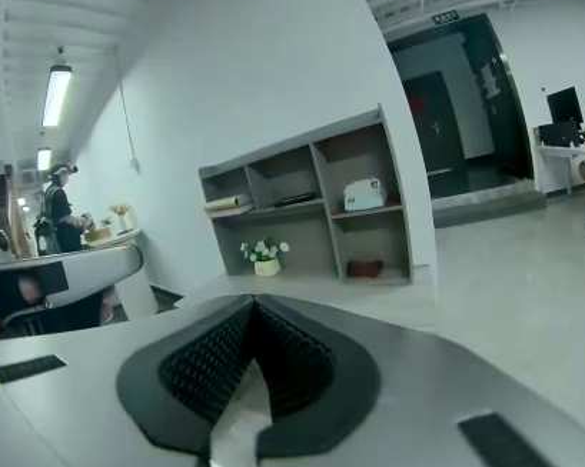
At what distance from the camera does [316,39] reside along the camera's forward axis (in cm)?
63.6

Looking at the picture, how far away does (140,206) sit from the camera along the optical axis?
61.74 inches

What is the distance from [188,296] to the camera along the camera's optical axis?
0.974 m

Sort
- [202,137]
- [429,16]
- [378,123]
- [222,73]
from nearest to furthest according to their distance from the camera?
[378,123] < [222,73] < [202,137] < [429,16]

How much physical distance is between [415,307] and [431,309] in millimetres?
45

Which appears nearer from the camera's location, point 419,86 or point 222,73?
point 222,73

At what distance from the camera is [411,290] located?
679 mm

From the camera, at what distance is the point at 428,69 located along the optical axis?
2.582m

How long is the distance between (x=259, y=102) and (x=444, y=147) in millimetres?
3490

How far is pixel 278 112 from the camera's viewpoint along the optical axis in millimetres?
816

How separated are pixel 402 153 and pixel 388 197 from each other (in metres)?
0.166

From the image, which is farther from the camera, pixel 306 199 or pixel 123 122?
pixel 123 122

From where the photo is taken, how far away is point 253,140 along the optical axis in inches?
35.86

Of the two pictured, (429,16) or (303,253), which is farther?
(429,16)

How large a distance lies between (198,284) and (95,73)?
2.485 metres

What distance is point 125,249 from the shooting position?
0.426ft

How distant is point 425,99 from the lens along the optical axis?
2.835 meters

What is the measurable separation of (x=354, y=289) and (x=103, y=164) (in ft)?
8.655

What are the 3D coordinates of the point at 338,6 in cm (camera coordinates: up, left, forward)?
(84.9, -21.9, 55.0)

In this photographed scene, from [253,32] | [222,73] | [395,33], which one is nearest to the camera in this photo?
[253,32]

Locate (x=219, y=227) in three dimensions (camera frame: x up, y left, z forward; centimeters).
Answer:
(2.2, 37.9, 108.9)

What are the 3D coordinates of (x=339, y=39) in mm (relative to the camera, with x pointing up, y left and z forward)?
(713, -209, 609)

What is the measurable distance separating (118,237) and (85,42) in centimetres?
182.7
